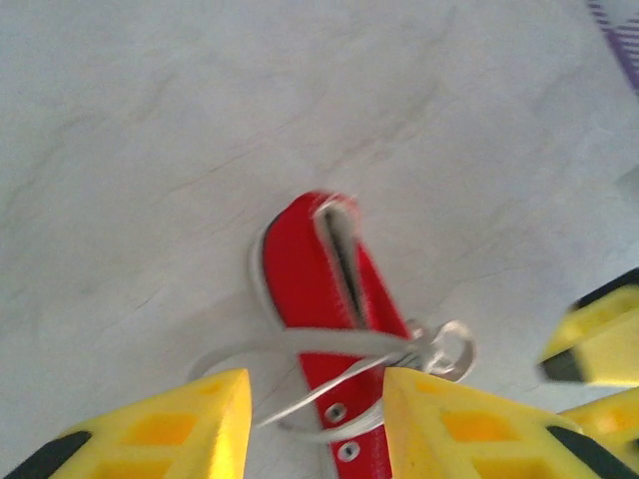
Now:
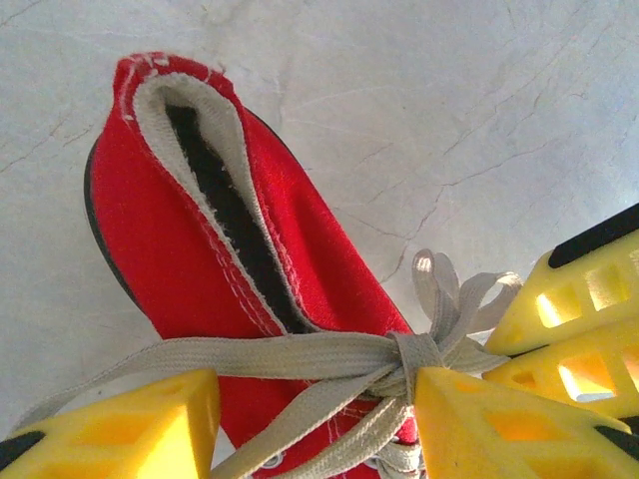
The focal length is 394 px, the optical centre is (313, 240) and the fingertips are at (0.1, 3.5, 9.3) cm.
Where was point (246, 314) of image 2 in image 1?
[338, 313]
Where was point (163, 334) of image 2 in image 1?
[287, 324]
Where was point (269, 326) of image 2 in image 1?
[349, 321]
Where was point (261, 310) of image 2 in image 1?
[346, 315]
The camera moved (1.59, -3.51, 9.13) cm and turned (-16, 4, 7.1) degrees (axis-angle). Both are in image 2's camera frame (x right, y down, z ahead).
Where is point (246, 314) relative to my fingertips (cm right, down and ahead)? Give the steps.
In image 1: (338, 313)
Lens distortion: small
Corrected for the turn = (338, 313) rotated by (16, -4, -7.1) degrees = (312, 200)
Disparity in y = 200 - 314 = -114 px
Pixels from centre = 200 - 240 = -40 px
Depth = (focal length * move down - pixels from centre * move ahead) / disparity = (394 * (-3.51) - (-40) * 9.13) / (-114) = (-1382.94 - (-365.2)) / (-114) = -1017.74 / (-114) = 8.9 cm
Right of the camera = (x - centre x) * depth / focal length = (246 - 313) * 8.9 / 394 = -1.5 cm
Down from the camera = (y - centre y) * depth / focal length = (314 - 240) * 8.9 / 394 = 1.7 cm
From the fingertips = (right, down, depth) - fingertips = (-1.5, 1.7, 8.9) - (0.1, 3.5, 9.3) = (-1.6, -1.8, -0.4) cm
Is that point where the fingertips would close? maybe
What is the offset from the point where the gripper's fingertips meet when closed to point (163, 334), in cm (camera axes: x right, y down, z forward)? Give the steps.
In image 1: (287, 324)
Lens distortion: small
Corrected for the turn = (287, 324) rotated by (16, -4, -7.1) degrees = (264, 217)
Disparity in y = 217 - 334 = -117 px
Pixels from centre = 217 - 240 = -23 px
Depth = (focal length * move down - pixels from centre * move ahead) / disparity = (394 * (-3.51) - (-23) * 9.13) / (-117) = (-1382.94 - (-209.99)) / (-117) = -1172.95 / (-117) = 10.0 cm
Right of the camera = (x - centre x) * depth / focal length = (163 - 313) * 10.0 / 394 = -3.8 cm
Down from the camera = (y - centre y) * depth / focal length = (334 - 240) * 10.0 / 394 = 2.4 cm
From the fingertips = (right, down, depth) - fingertips = (-3.8, 2.4, 10.0) - (0.1, 3.5, 9.3) = (-3.9, -1.1, 0.7) cm
Is that point where the fingertips would close? maybe
